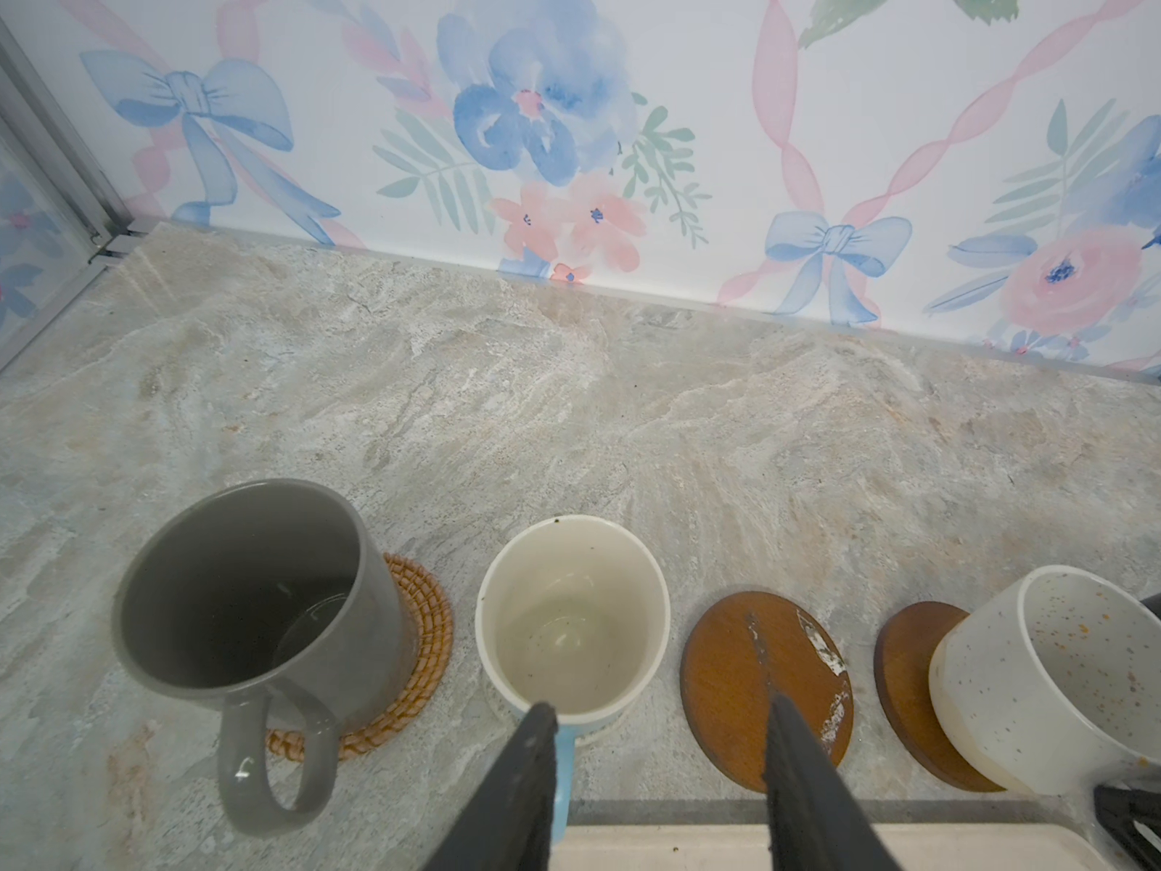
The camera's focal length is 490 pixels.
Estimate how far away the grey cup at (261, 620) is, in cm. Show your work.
Real size: about 12.0 cm
Opposite edges: (185, 509), (341, 737)
Apparent size = sqrt((341 - 185)^2 + (737 - 509)^2) = 276 px
Distance = focal length * real size / apparent size = 490 * 12.0 / 276 = 21.3 cm
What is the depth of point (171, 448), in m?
0.330
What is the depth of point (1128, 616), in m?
0.259
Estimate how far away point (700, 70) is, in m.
0.384
